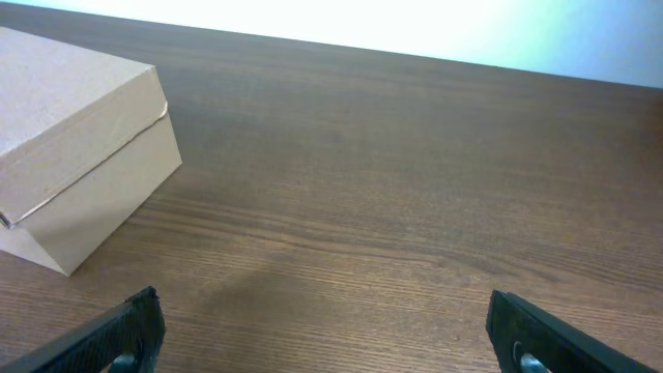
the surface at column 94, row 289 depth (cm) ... 22.9
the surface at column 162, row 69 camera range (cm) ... 45.2
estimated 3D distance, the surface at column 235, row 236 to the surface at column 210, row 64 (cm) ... 30.9
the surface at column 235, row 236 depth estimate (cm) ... 27.2
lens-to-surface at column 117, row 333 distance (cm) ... 7.4
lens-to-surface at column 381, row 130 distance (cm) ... 40.0
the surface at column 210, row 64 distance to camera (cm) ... 47.6
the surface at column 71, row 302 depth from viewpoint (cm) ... 22.1
